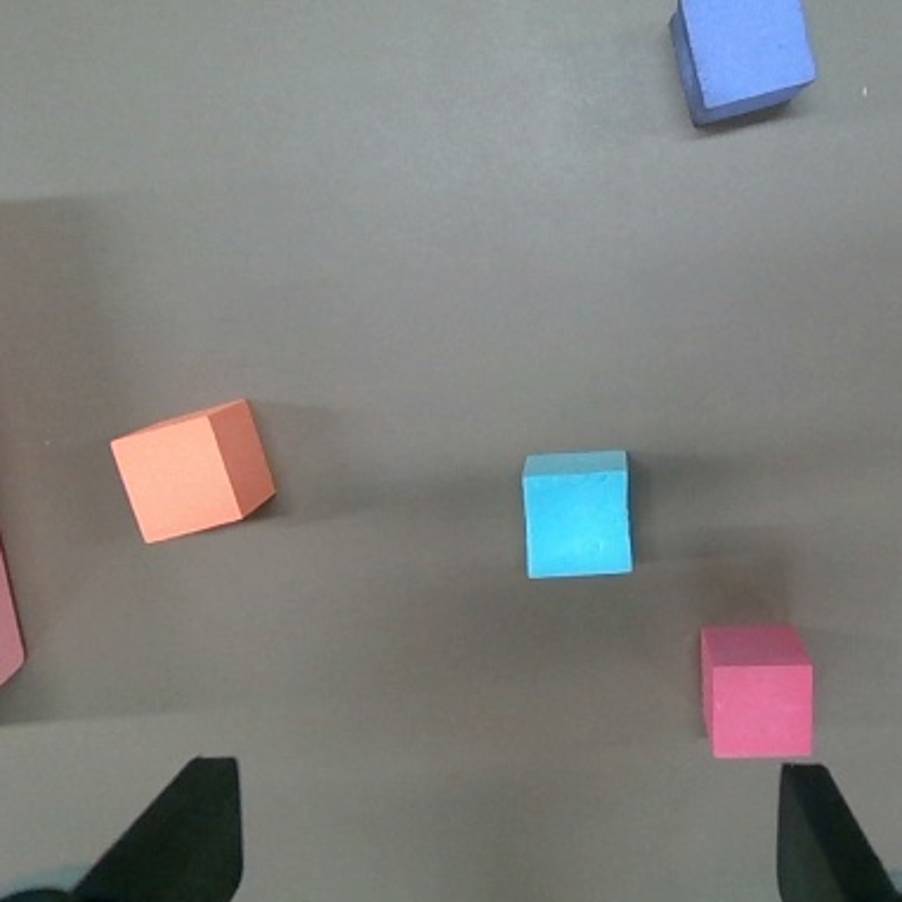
Estimate the gripper-frame move that brings the fingertips to the block at (194,473). Give it in cm. Left: 20.2 cm, up: 1.1 cm and forward: 35.1 cm
Sideways move to line up with the pink cube at (756,664), please. Give it in cm. Right: 11.6 cm
How far to go forward till I'm level with the pink cube at (756,664), in cm? Approximately 35.6 cm
